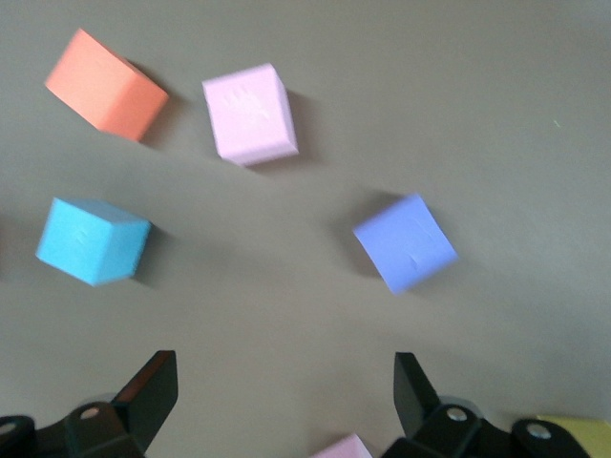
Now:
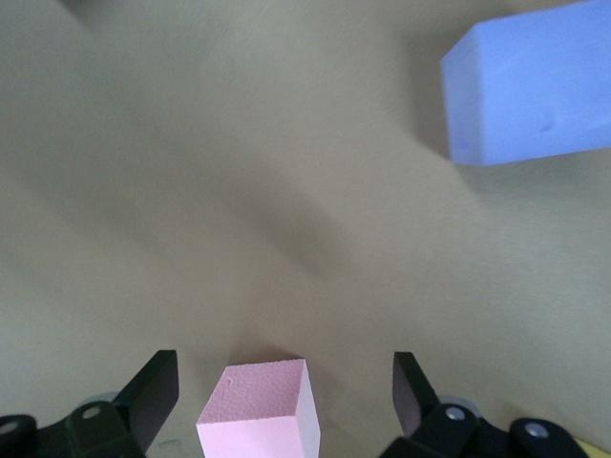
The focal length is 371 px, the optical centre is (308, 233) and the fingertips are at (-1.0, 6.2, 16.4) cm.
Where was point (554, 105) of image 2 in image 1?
[409, 253]
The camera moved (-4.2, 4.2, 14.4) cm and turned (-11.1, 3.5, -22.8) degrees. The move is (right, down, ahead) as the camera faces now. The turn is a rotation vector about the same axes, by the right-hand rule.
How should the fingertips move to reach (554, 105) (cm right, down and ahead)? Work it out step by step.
Same point in image 1: (409, 253)
Lens distortion: small
Corrected for the turn = (409, 253) rotated by (11.1, -3.5, 22.8) degrees = (384, 216)
Parallax in x = 384 − 554 = -170 px
Pixels from centre = 384 − 308 = 76 px
Depth = (focal length × move right − pixels from centre × move ahead) / parallax = (371 × (-4.2) − 76 × 14.4) / (-170) = (-1558.2 − 1094.4) / (-170) = -2652.6 / (-170) = 15.6 cm
Right of the camera ≈ 10.5 cm
Down from the camera ≈ -5.4 cm
Offset = (right, down, depth) − fingertips = (10.5, -5.4, 15.6) − (-1.0, 6.2, 16.4) = (11.5, -11.6, -0.8) cm
Would closing now pinch that exact spot? no
